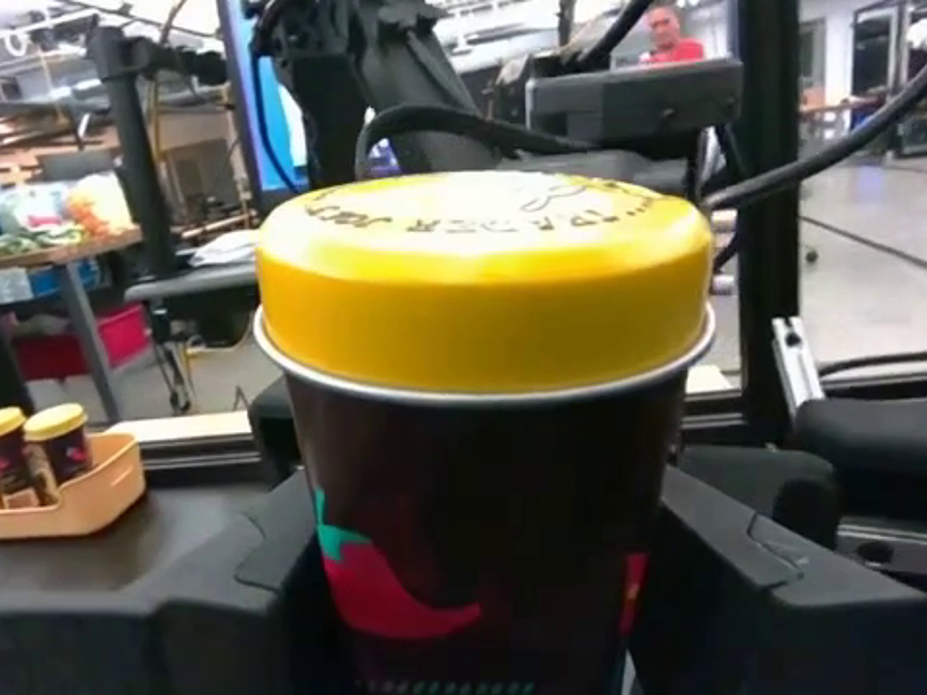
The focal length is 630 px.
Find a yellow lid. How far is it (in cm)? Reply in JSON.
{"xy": [470, 282], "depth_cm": 5.2}
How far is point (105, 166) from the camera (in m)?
3.38
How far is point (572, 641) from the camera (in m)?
0.07
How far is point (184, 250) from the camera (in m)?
1.12
